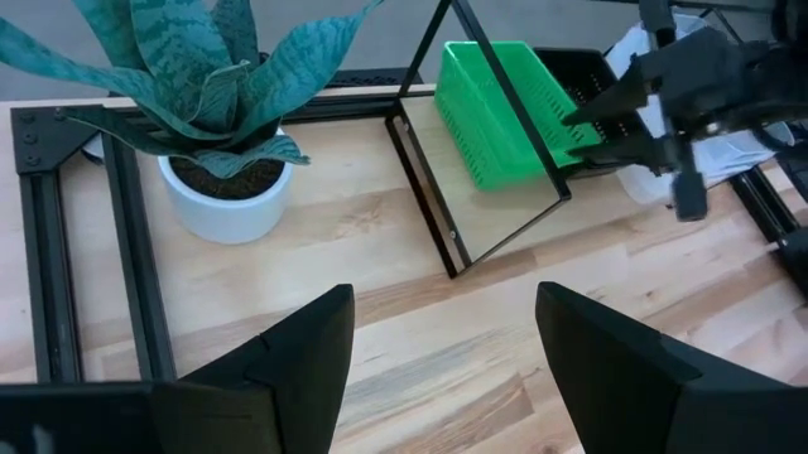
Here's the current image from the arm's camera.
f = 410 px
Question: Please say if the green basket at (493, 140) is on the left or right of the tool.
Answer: Right.

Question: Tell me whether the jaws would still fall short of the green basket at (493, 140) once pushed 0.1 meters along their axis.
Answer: Yes.

